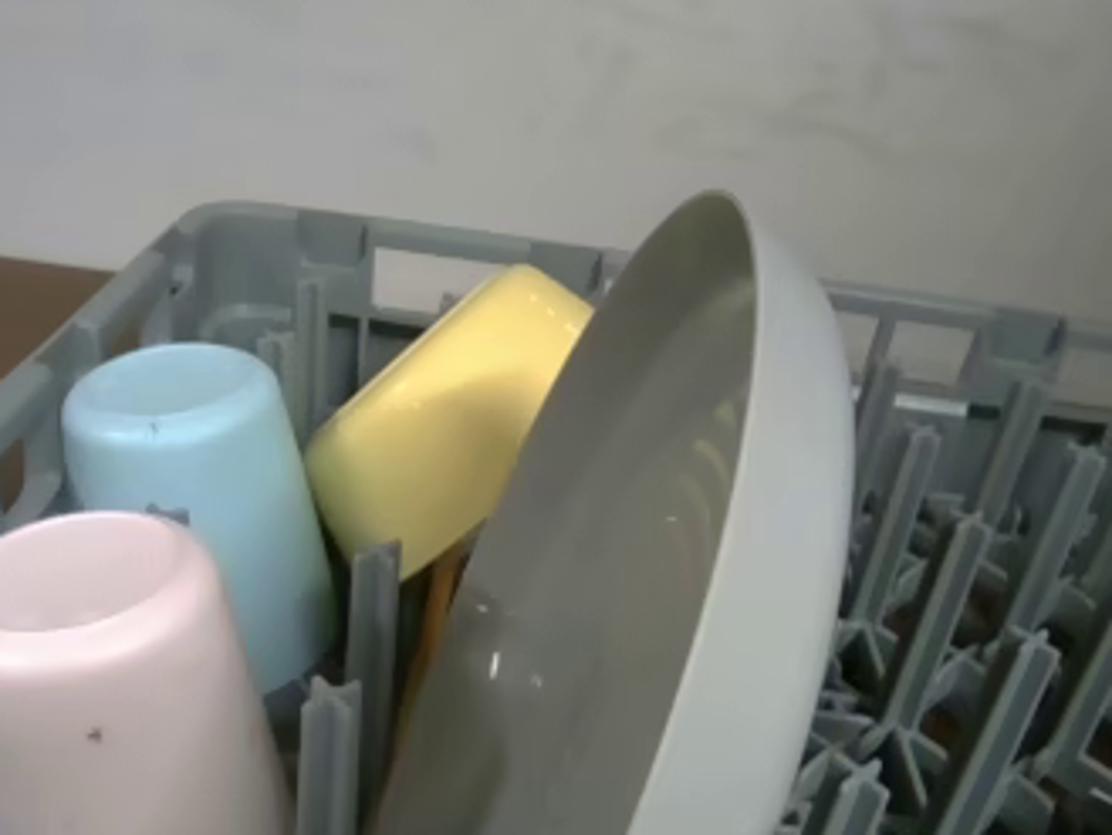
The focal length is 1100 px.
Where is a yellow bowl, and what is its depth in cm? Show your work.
Location: (417, 447)
Edges: (337, 539), (579, 297)
Apparent size = sqrt((579 - 337)^2 + (539 - 297)^2) = 342 px
Real size ≈ 10.5 cm
Distance = focal length * real size / apparent size = 1100 * 10.5 / 342 = 33.8 cm
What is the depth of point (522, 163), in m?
0.596
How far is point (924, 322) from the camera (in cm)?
45.6
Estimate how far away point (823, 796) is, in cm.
23.8
